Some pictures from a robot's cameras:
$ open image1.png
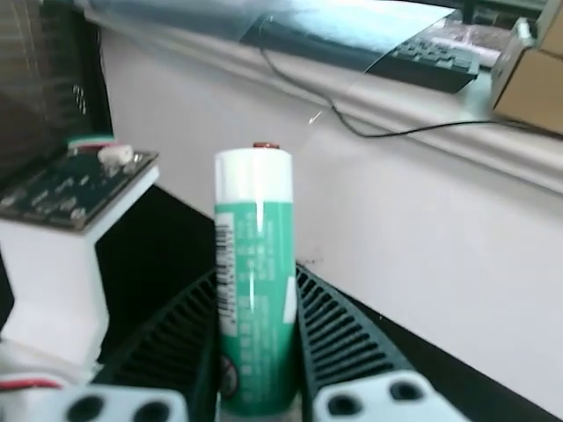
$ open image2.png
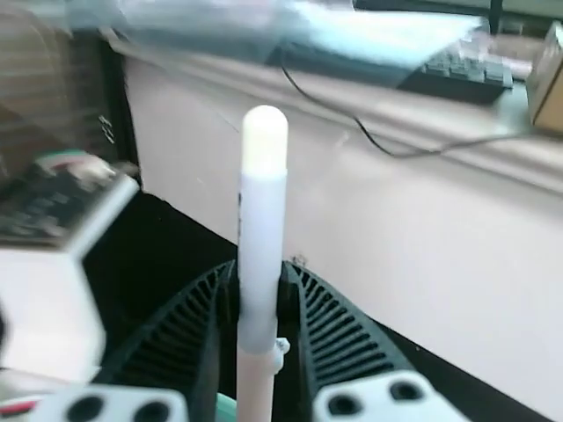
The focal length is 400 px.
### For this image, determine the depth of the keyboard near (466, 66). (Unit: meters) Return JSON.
{"estimate_m": 0.353}

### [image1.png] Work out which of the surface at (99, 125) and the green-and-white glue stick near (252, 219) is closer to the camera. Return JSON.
{"estimate": "green-and-white glue stick near (252, 219)"}

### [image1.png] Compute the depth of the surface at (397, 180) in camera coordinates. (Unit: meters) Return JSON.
{"estimate_m": 0.396}

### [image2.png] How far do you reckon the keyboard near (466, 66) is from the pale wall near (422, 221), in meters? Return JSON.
{"estimate_m": 0.147}

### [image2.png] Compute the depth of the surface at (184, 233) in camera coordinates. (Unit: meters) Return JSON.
{"estimate_m": 0.658}

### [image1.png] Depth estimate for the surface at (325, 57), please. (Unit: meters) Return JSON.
{"estimate_m": 0.374}

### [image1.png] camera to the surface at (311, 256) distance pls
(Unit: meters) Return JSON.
{"estimate_m": 0.523}

